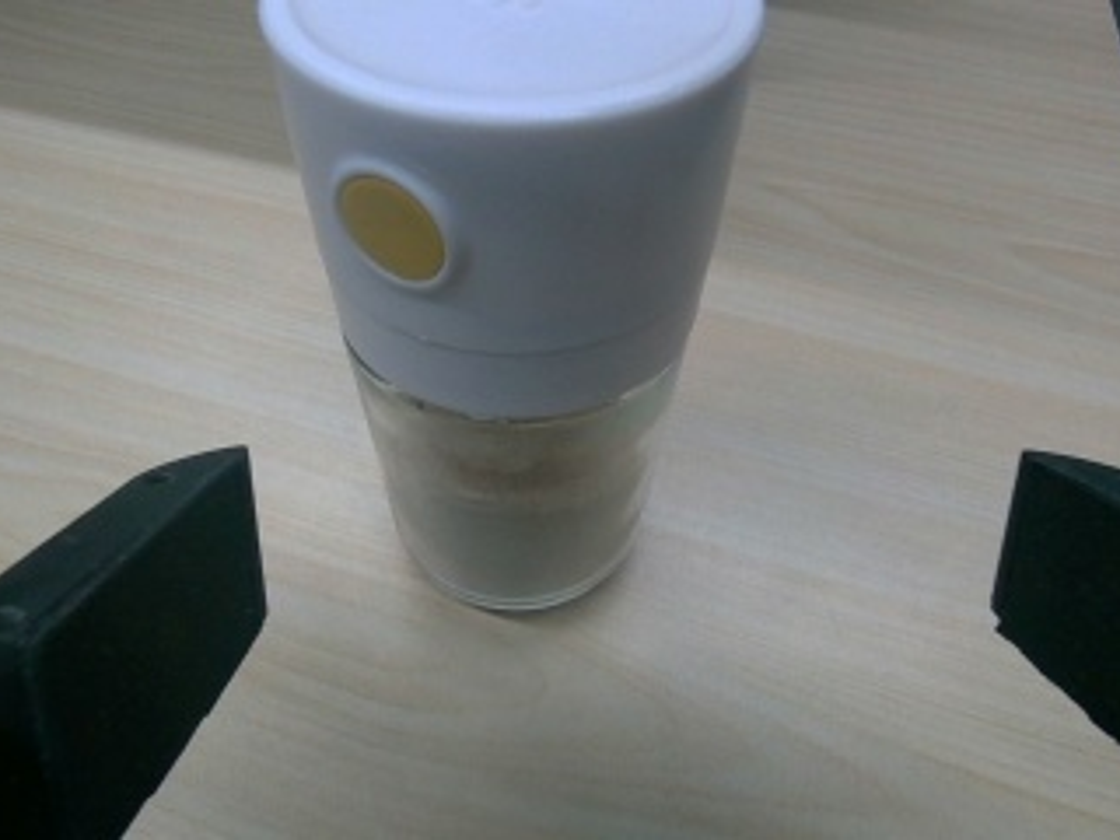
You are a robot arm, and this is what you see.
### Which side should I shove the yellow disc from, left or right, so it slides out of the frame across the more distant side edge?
Left

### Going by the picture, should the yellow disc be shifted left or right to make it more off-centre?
Left

